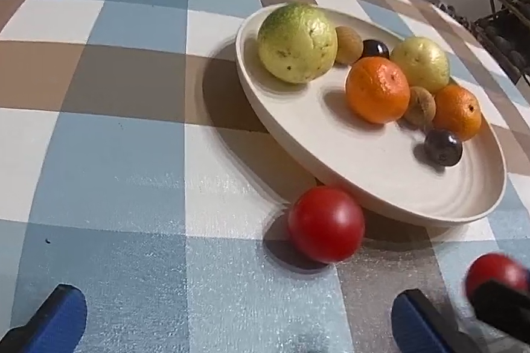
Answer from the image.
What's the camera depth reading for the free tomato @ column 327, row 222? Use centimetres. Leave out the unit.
13.9
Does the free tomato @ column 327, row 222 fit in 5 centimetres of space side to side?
Yes.
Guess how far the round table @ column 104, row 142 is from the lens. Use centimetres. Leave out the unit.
16.6
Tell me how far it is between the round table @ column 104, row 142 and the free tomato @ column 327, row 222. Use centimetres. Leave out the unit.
10.6
